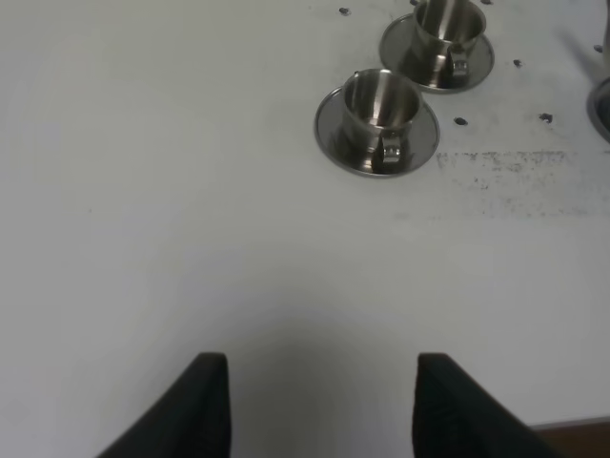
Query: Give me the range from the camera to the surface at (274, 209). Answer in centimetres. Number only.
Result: 39.9
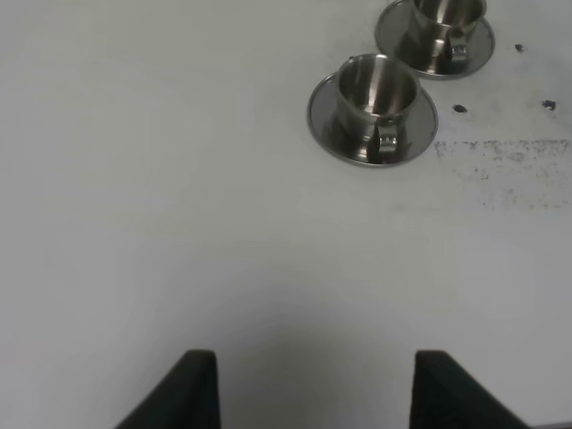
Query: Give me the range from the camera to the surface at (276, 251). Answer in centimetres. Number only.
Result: 37.9
